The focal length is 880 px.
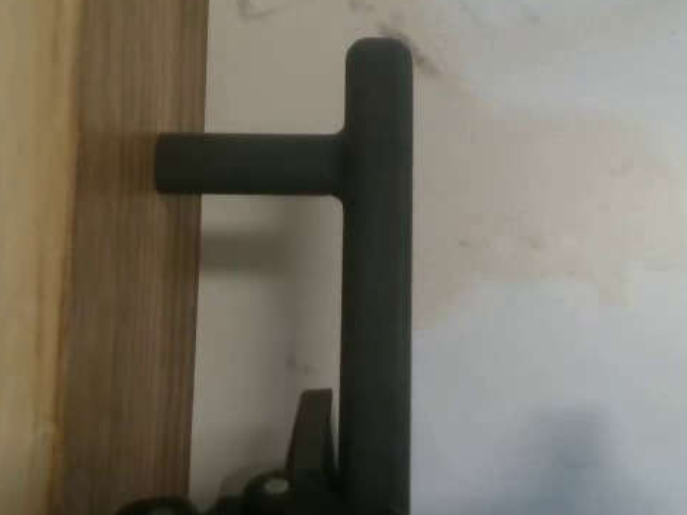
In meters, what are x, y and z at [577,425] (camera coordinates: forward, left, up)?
(0.248, -0.066, -0.048)

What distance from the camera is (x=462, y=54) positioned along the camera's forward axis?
0.261m

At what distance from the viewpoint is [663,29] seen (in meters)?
0.260

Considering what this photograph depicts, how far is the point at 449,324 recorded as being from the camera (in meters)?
0.252

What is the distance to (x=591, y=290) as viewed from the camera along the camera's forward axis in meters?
0.252

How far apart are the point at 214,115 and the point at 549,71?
10.0 cm

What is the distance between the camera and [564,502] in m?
0.245

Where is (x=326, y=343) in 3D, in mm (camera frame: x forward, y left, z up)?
(252, 5, -25)

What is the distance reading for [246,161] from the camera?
0.540 feet

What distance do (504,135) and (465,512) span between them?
4.30 inches

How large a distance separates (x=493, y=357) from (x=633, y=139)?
7.6cm

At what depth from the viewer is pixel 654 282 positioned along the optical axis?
252 mm

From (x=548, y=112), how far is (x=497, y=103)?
0.015 metres

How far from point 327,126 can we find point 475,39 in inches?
2.02

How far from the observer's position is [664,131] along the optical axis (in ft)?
0.842

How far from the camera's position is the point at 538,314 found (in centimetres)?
25.2

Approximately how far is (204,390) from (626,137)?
5.63 inches

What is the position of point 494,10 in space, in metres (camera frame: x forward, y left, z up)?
(0.262, -0.045, 0.074)
